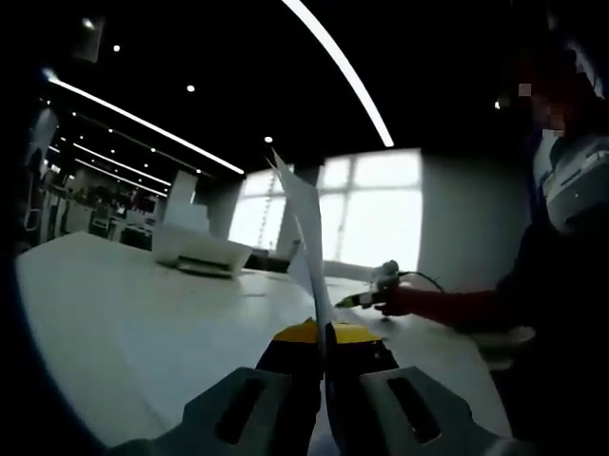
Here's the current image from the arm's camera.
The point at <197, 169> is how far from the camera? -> About 4.6 m from the camera.
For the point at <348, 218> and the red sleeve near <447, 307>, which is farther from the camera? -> The point at <348, 218> is the more distant one.
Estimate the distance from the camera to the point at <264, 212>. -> Close to 4.0 m.
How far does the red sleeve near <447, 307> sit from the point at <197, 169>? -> Best guess: 5.9 m.
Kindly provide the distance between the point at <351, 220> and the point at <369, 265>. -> 0.7 m
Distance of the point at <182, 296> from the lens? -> Roughly 0.3 m.
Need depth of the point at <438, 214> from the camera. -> Its depth is about 2.2 m.
